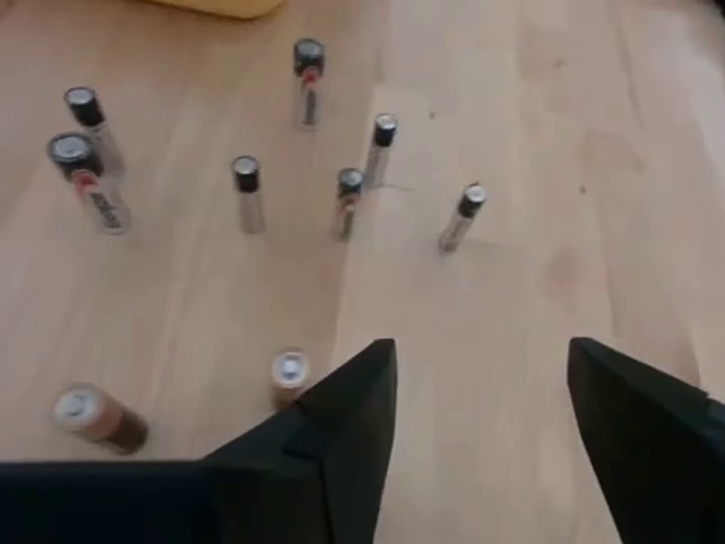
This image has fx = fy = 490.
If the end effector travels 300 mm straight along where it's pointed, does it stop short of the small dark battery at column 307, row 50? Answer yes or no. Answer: no
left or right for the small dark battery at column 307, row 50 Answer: left
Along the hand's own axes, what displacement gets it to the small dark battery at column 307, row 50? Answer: left 66 mm, up 72 mm and forward 130 mm
